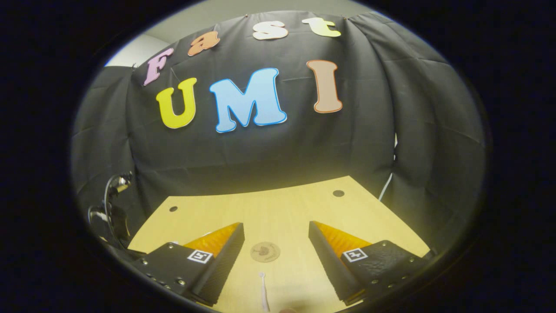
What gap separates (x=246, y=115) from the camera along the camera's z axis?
21.75 inches

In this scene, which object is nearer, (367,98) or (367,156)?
(367,98)

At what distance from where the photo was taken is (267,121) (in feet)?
1.83

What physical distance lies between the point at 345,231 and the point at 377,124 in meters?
0.56

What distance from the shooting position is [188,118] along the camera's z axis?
56.8cm

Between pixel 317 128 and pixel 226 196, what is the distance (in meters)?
0.56

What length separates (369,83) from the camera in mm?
438

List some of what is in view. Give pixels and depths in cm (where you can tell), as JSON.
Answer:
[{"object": "toothbrush", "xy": [263, 295]}, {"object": "coaster", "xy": [265, 251], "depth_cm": 33.8}]

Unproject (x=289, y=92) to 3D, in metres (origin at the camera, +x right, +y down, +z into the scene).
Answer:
(0.061, -0.355, 0.495)

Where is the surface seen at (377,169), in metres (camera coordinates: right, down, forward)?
(0.547, -0.005, 0.625)

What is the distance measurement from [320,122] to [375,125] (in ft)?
0.95

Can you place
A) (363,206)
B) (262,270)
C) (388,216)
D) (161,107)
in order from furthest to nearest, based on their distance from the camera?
(161,107) → (363,206) → (388,216) → (262,270)

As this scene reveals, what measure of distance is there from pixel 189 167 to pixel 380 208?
917 mm

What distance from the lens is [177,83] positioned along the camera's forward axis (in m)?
0.48

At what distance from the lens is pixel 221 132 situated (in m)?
0.60

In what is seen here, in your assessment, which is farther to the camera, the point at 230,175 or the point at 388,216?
the point at 230,175

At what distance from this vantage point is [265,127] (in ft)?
1.88

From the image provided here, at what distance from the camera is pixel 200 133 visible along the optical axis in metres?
0.60
